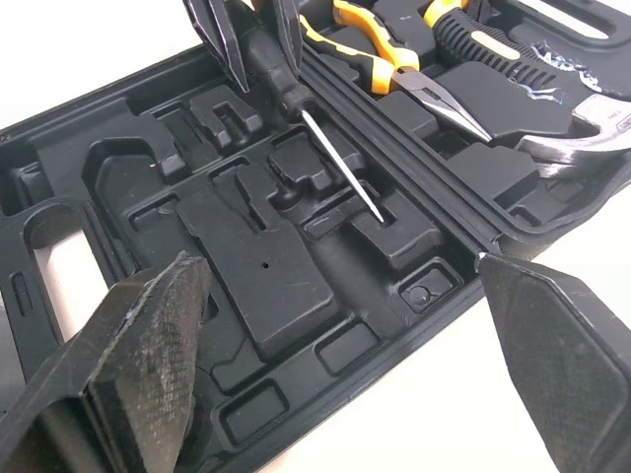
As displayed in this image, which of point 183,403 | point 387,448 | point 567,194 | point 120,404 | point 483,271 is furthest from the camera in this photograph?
point 567,194

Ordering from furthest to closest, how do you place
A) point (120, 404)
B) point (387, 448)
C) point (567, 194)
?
point (567, 194), point (387, 448), point (120, 404)

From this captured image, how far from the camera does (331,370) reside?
0.162 meters

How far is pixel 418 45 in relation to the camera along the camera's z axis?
260mm

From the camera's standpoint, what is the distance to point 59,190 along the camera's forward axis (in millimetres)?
202

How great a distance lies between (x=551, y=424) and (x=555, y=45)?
27.6 centimetres

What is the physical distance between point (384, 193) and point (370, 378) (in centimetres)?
9.3

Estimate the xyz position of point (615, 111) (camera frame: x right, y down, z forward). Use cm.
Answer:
(17.5, -7.5, 22.2)

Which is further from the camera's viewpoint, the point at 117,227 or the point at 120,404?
the point at 117,227

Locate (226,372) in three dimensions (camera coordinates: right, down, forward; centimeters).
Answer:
(-3.8, 5.5, 16.0)

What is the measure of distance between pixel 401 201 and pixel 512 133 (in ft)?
0.281

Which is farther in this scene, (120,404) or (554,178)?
(554,178)

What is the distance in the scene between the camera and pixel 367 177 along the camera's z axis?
0.209 m

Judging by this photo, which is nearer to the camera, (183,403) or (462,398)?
(183,403)

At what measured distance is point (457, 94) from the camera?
9.28 inches

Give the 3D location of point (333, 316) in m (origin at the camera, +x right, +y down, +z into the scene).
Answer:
(0.008, 0.034, 0.170)

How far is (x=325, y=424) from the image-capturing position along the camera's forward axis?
0.543 ft

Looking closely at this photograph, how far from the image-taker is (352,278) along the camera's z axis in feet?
0.600

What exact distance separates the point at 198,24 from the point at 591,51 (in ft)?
0.825

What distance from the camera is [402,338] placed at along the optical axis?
157 mm

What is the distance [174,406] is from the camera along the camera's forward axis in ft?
0.235

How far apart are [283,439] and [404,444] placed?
5.3 centimetres

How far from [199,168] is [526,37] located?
0.235m
